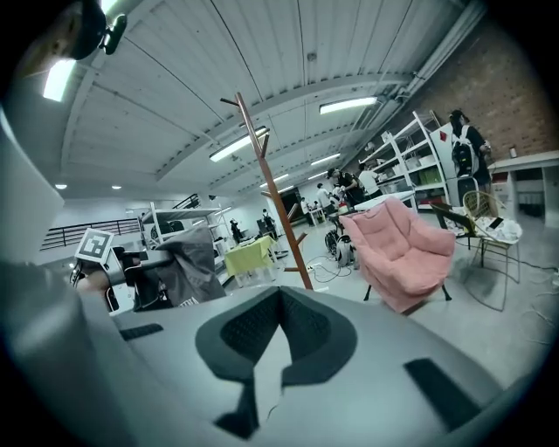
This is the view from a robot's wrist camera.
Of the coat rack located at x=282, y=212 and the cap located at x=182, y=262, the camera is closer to the cap.
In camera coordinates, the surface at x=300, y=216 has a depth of 5.80 m.
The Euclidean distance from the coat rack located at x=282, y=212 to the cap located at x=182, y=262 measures 0.36 m.
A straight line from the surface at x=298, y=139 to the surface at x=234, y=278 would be 3.79 m long.
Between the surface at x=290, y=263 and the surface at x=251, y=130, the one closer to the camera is the surface at x=251, y=130.
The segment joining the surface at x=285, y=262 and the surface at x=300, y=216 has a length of 3.30 m.
